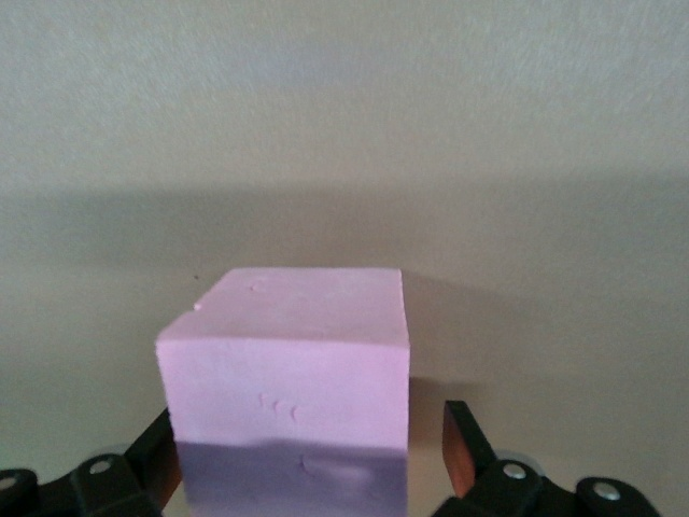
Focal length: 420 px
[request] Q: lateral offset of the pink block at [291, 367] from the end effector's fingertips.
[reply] 0.003 m left or so.
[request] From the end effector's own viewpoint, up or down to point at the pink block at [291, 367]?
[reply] Move up in the image.
